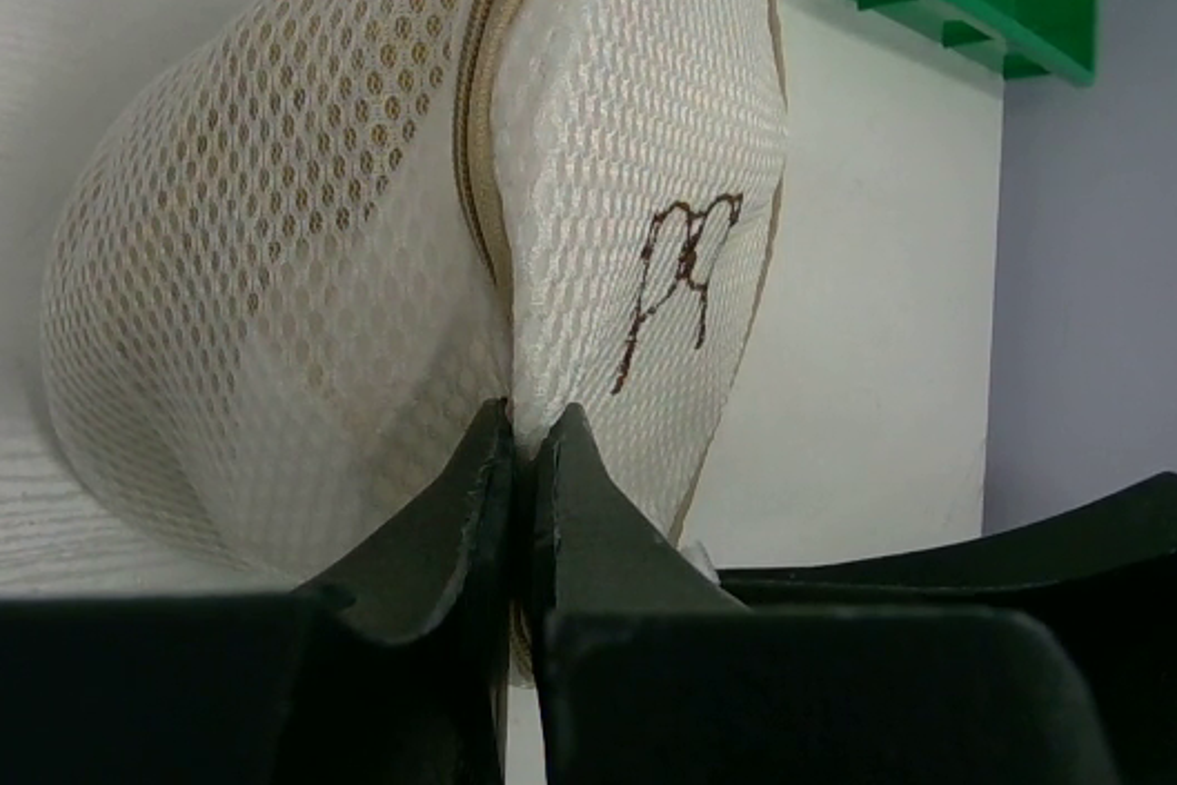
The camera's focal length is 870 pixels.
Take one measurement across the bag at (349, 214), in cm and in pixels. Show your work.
Actual span ≈ 16.0 cm
Edge pixels: (52, 250), (781, 162)
Span in pixels = √((781 − 52)² + (250 − 162)²) = 734 px
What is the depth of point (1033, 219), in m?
0.724
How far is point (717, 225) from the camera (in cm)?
18.6
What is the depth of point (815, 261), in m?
0.476
